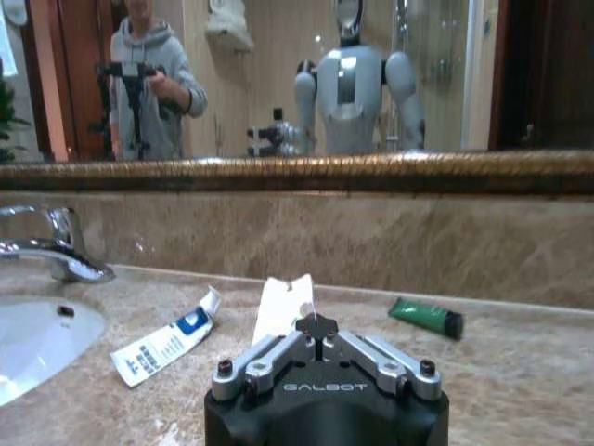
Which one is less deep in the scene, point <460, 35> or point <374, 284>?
point <374, 284>
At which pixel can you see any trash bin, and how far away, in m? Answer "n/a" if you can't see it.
n/a
